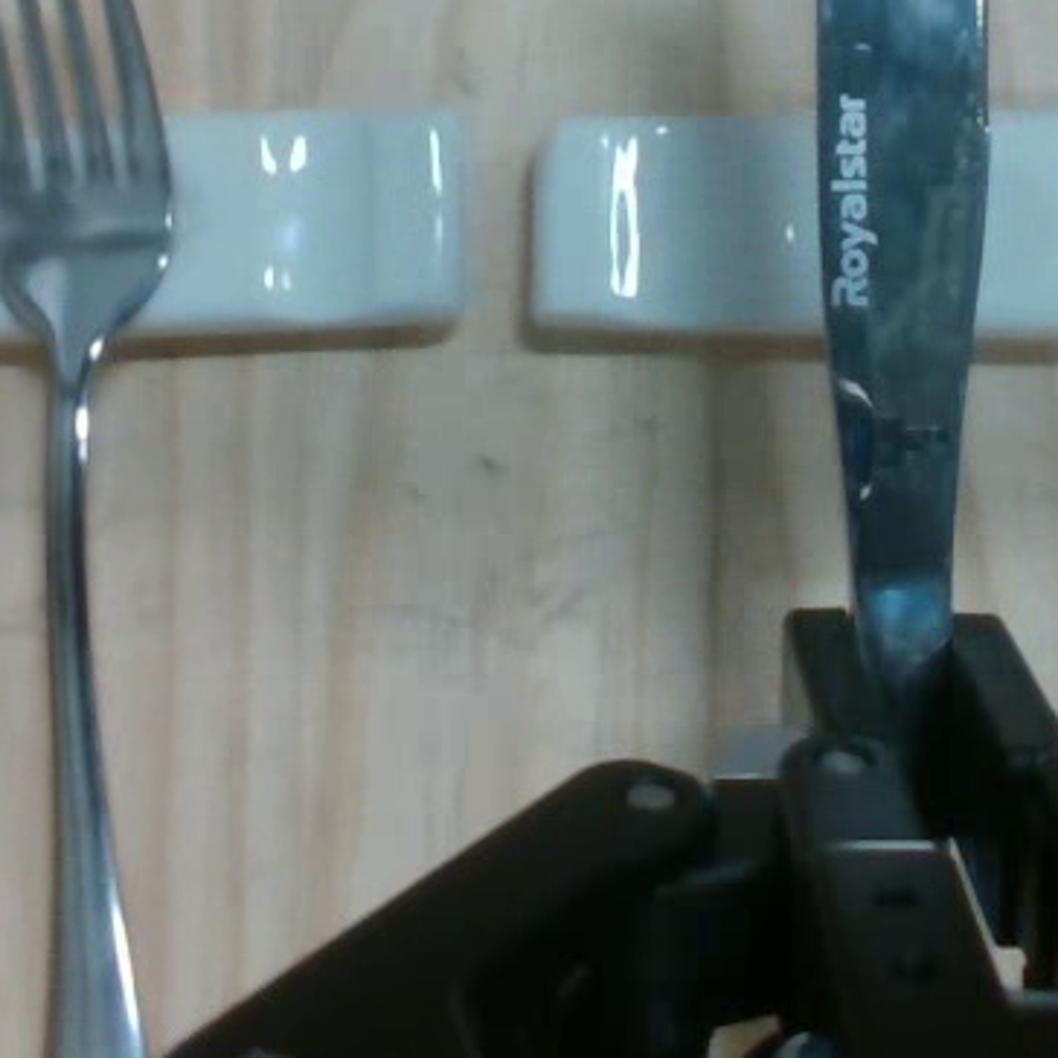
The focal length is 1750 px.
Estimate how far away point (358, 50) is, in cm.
27.9
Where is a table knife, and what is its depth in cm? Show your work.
Position in the image: (902, 251)
Edges: (821, 233), (983, 233)
Size in pixels = 983 - 821 = 162 px
True size ~ 1.5 cm
Depth = focal length * true size / size in pixels = 1750 * 1.5 / 162 = 16.2 cm
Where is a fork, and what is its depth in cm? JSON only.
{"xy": [68, 422], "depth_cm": 27.2}
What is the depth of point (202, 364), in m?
0.275
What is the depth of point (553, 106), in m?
0.275
